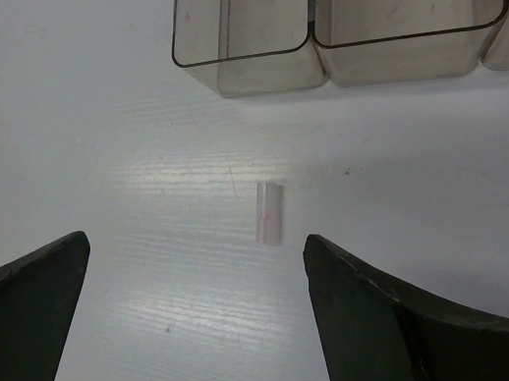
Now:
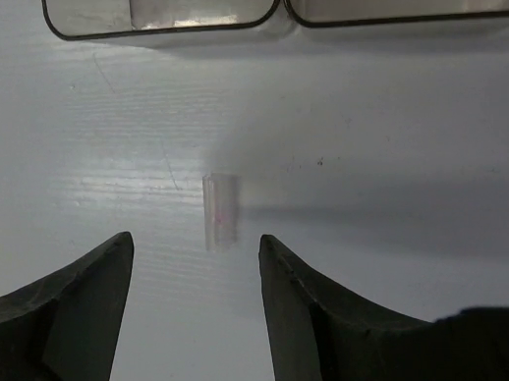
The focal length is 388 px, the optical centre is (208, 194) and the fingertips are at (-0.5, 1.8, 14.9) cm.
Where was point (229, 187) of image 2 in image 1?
[276, 194]
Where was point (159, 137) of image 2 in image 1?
[226, 158]
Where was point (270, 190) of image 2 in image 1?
[308, 196]
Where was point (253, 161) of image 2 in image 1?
[295, 173]
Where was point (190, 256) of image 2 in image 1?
[241, 250]
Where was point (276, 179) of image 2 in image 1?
[313, 186]
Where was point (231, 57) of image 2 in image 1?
[282, 101]
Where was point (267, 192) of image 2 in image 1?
[305, 197]
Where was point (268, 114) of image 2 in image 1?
[308, 139]
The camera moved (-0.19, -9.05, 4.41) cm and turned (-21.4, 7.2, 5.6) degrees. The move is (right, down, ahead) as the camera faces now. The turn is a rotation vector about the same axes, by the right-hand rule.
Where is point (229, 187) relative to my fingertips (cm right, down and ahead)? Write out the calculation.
Same point in image 1: (276, 194)
Lens distortion: small
Without the rotation = (276, 194) rotated by (21.4, -7.2, -5.6) degrees = (222, 38)
Shift in y = 38 - 187 = -149 px
Pixels from centre = 38 - 194 = -156 px
Depth = (focal length × move down - pixels from centre × move ahead) / shift = (388 × (-9.05) - (-156) × 4.41) / (-149) = (-3511.4 - (-687.96)) / (-149) = -2823.44 / (-149) = 18.9 cm
Right of the camera = (x - centre x) × depth / focal length = (229 - 208) × 18.9 / 388 = 1.0 cm
Down from the camera = (y - centre y) × depth / focal length = (187 - 194) × 18.9 / 388 = -0.3 cm
Offset = (right, down, depth) - fingertips = (1.0, -0.3, 18.9) - (-0.5, 1.8, 14.9) = (1.5, -2.1, 4.0) cm
If I closed now, would that point be between the fingertips? no
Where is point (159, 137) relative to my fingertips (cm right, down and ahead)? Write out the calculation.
Same point in image 1: (226, 158)
Lens distortion: small
Without the rotation = (226, 158) rotated by (21.4, -7.2, -5.6) degrees = (164, -1)
Shift in y = -1 - 137 = -138 px
Pixels from centre = -1 - 194 = -195 px
Depth = (focal length × move down - pixels from centre × move ahead) / shift = (388 × (-9.05) - (-195) × 4.41) / (-138) = (-3511.4 - (-859.95)) / (-138) = -2651.45 / (-138) = 19.2 cm
Right of the camera = (x - centre x) × depth / focal length = (159 - 208) × 19.2 / 388 = -2.4 cm
Down from the camera = (y - centre y) × depth / focal length = (137 - 194) × 19.2 / 388 = -2.8 cm
Offset = (right, down, depth) - fingertips = (-2.4, -2.8, 19.2) - (-0.5, 1.8, 14.9) = (-1.9, -4.6, 4.3) cm
If I closed now, would that point be between the fingertips? no
